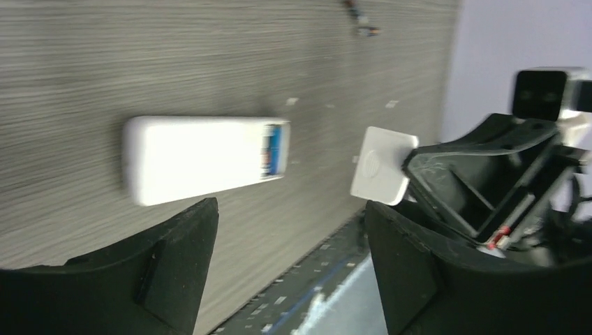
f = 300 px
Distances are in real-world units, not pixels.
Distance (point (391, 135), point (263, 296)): 22.8 centimetres
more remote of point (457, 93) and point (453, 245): point (457, 93)
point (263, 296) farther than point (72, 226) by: 15.7 centimetres
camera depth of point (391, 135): 19.5 centimetres
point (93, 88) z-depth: 16.0 centimetres
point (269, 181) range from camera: 28.8 centimetres
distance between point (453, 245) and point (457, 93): 69.0 centimetres
